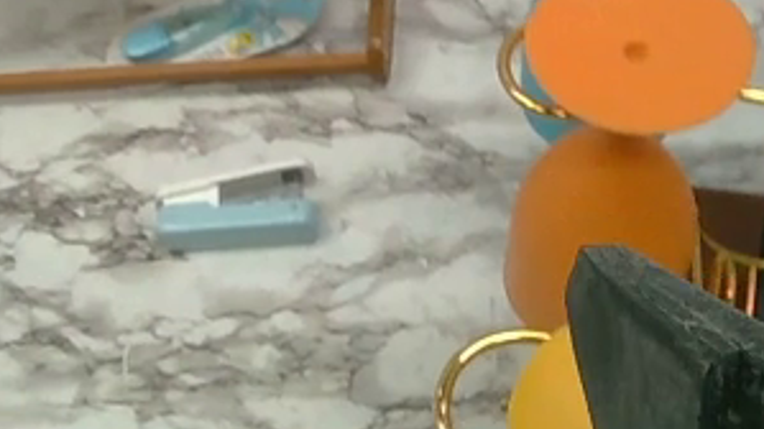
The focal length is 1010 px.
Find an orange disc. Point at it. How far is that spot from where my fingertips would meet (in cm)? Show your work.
Where the fingertips would meet: pixel (270, 263), depth: about 14.9 cm
Orange disc: pixel (637, 47), depth: about 34.0 cm
Ahead = object depth - fingertip depth = 34.0 - 14.9 = 19.1 cm
Right of the fingertips: about 11.5 cm
Down from the fingertips: about -5.0 cm
Straight-line distance = sqrt(ahead^2 + right^2 + down^2) = sqrt(19.1^2 + 11.5^2 + (-5.0)^2) = 22.8 cm
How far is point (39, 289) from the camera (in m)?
0.66
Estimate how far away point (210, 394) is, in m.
0.59
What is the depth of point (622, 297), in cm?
12.4
